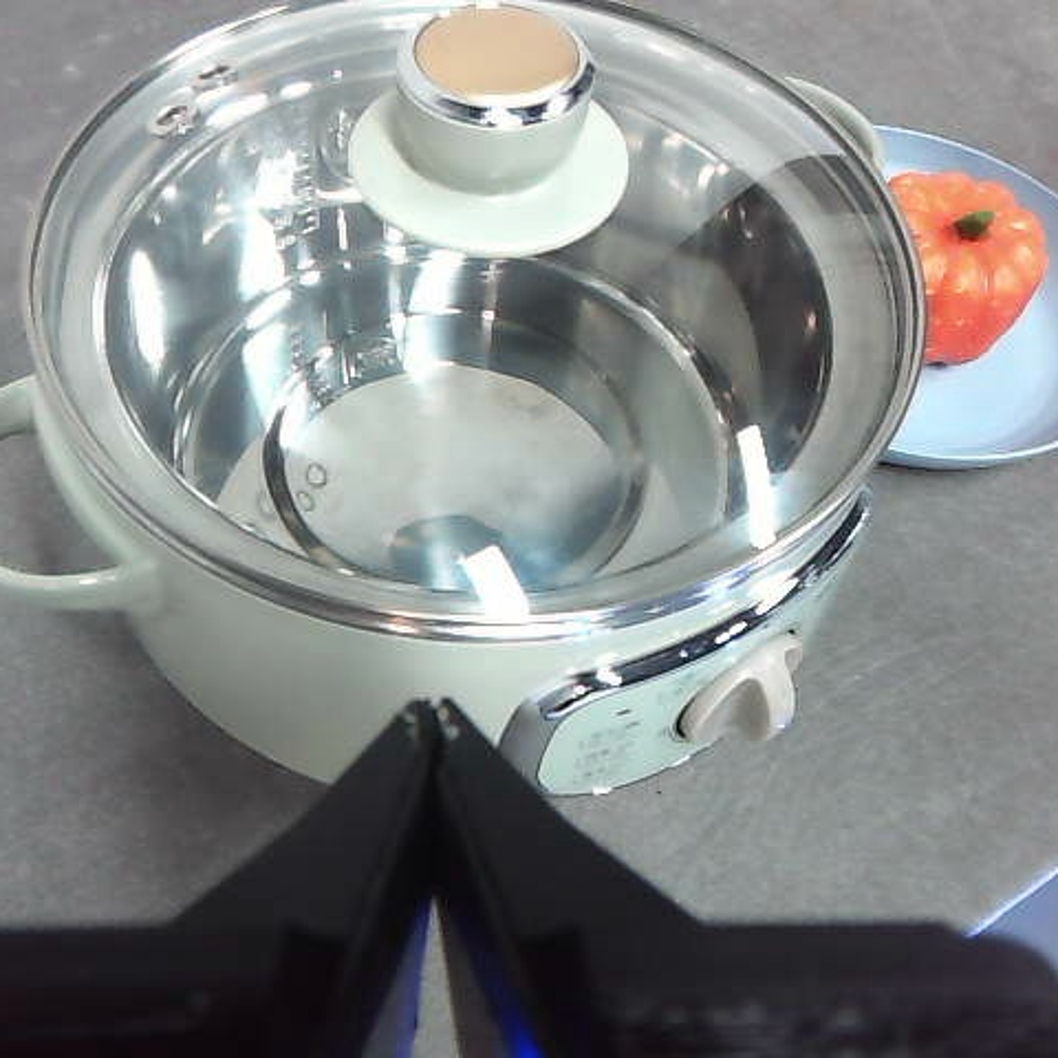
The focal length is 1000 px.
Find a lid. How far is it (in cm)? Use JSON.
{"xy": [397, 430], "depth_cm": 35.9}
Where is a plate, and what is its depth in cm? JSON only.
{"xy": [1010, 406], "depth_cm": 42.4}
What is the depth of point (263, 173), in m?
0.331
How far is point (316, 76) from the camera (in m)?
0.329
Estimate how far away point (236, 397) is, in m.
0.340
